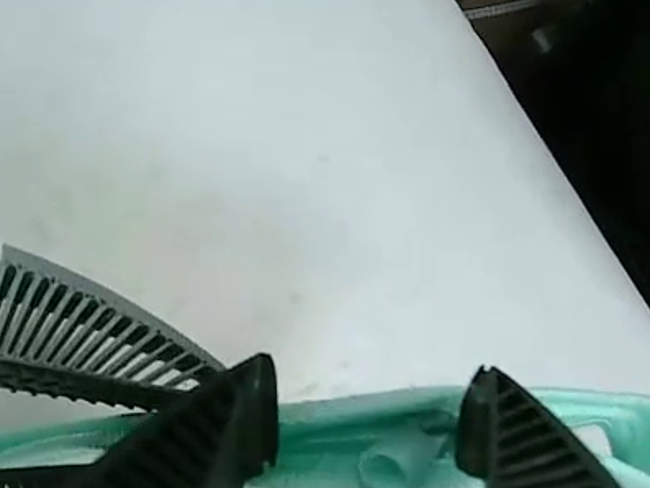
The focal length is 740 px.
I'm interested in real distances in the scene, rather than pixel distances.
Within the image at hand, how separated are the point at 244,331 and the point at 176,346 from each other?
181 millimetres

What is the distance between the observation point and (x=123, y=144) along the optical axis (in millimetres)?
364

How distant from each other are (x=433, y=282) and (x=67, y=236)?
0.198 metres

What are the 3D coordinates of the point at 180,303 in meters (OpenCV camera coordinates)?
(-0.068, 0.028, 0.348)

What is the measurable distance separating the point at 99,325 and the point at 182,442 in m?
0.064

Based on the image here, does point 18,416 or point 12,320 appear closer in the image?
point 12,320

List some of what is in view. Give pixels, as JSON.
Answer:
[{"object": "pouch", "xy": [604, 426]}]

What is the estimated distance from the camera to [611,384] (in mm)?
448

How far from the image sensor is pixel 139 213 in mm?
355

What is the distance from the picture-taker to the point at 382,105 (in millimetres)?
450

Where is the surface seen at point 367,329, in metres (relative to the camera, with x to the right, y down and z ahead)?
(0.022, 0.045, 0.388)

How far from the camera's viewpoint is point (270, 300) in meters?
0.369

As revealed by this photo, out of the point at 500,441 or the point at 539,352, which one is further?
the point at 539,352

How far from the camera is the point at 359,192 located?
1.371 feet

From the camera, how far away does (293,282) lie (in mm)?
379

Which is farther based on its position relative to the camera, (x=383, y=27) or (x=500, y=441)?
(x=383, y=27)

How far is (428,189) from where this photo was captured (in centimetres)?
44.2
